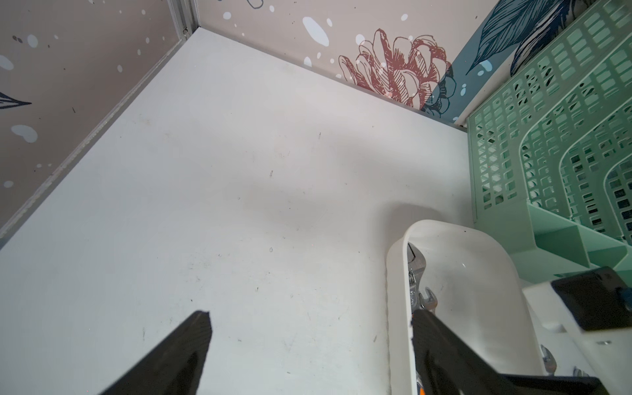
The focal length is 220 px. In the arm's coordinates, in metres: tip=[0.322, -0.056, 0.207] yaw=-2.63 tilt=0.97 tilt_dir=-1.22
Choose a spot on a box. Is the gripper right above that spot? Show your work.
Box: at (396, 291)
Going straight down, the gripper lands at: (273, 317)
Gap right in the picture ≈ 0.145 m
Gap up in the picture ≈ 0.026 m
Picture right, in the arm's axes = (cos(yaw), sin(yaw)) = (cos(-2.63), sin(-2.63)) = (-0.872, -0.490)
Picture up, in the arm's axes = (-sin(yaw), cos(yaw)) = (0.490, -0.872)
Move = gap right × picture right + gap up × picture up = 0.145 × (-0.872, -0.490) + 0.026 × (0.490, -0.872) = (-0.114, -0.094) m
New position = tip + move = (0.322, -0.056) + (-0.114, -0.094) = (0.208, -0.150) m
Length of the move = √((-0.114)² + (-0.094)²) = 0.148 m
Lined up (within 0.02 m)? 0.148 ≥ 0.02, so no
